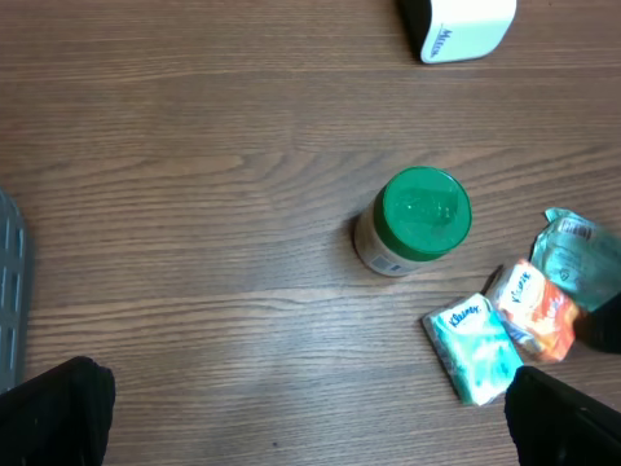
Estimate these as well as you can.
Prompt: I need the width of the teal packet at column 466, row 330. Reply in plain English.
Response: The true width of the teal packet at column 466, row 330 is 55 millimetres.

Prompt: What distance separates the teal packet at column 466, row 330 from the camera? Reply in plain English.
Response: Measured from the camera, the teal packet at column 466, row 330 is 328 millimetres away.

